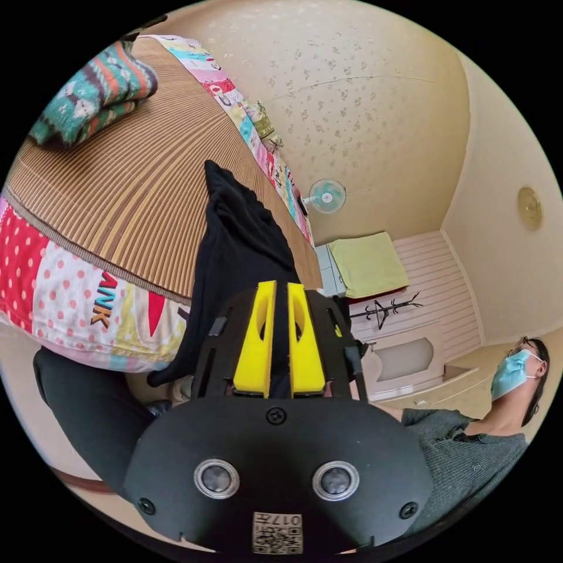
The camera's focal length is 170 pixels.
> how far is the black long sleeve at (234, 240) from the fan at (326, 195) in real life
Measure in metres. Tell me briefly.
About 1.33 meters apart.
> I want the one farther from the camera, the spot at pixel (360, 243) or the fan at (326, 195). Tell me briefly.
The spot at pixel (360, 243) sits farther back.
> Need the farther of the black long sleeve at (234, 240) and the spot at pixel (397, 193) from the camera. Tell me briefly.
The spot at pixel (397, 193) is further.
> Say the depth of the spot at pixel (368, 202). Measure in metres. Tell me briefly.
Maybe 1.66 meters.
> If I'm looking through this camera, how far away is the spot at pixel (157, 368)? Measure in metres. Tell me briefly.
Approximately 0.19 meters.
